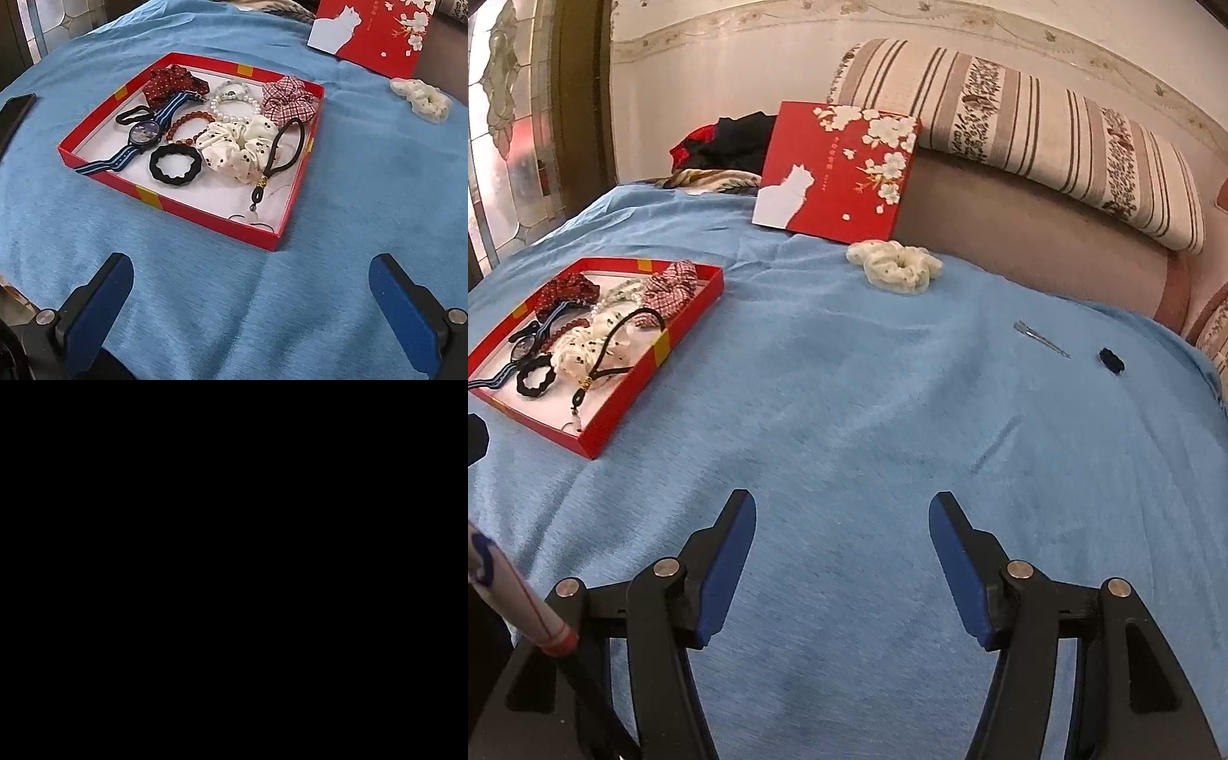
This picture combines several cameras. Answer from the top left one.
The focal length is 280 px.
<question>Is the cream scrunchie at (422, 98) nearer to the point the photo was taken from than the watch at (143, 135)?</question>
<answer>No.</answer>
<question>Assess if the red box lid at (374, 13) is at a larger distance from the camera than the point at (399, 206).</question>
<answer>Yes.</answer>
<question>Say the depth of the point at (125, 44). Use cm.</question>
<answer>About 51.3 cm.</answer>
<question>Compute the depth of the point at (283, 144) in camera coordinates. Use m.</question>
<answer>About 0.336 m.</answer>
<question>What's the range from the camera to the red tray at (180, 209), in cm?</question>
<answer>About 25.6 cm.</answer>
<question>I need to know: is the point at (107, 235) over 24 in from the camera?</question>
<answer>No.</answer>
